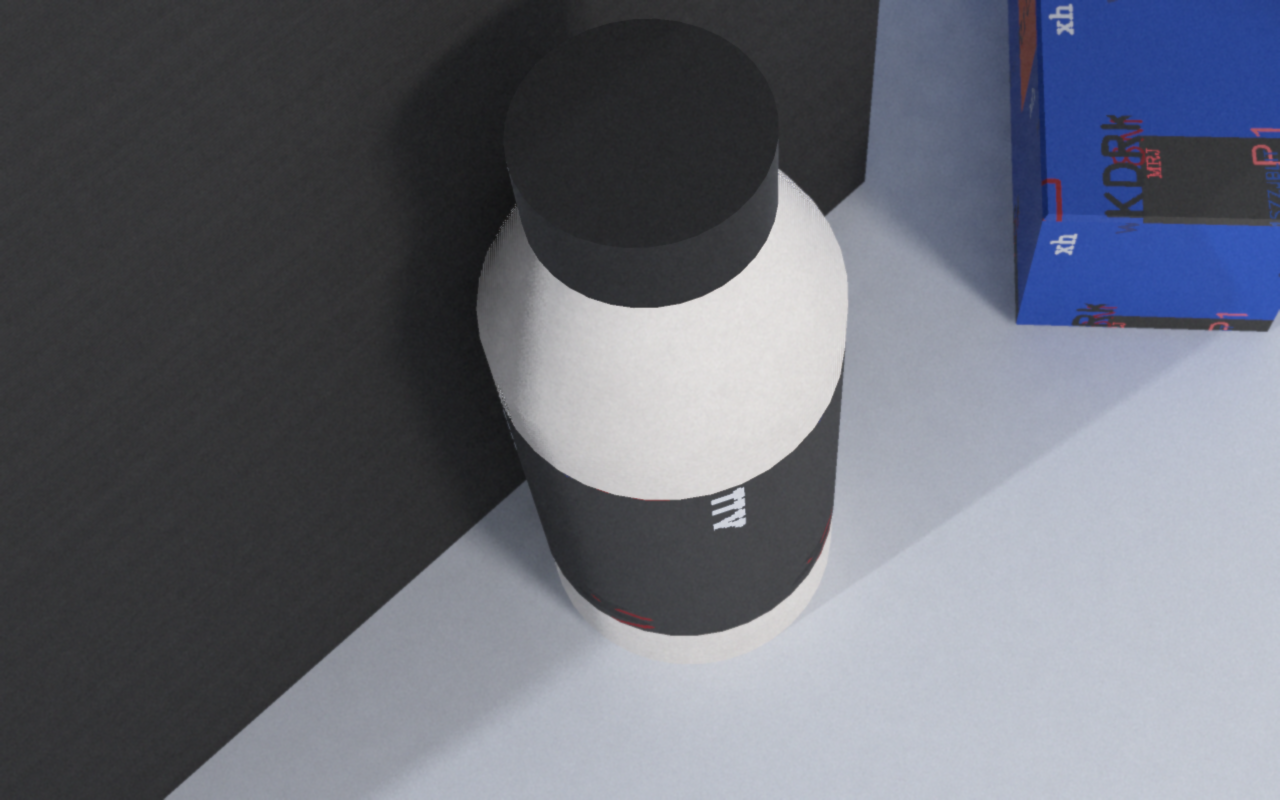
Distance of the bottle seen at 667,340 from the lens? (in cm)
19.5
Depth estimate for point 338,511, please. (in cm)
25.4
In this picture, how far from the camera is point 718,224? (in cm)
17.9
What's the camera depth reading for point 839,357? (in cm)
21.7
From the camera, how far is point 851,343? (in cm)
30.4
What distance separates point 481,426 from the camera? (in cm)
27.0
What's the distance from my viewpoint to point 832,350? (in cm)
21.1
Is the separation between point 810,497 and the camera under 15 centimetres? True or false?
False.
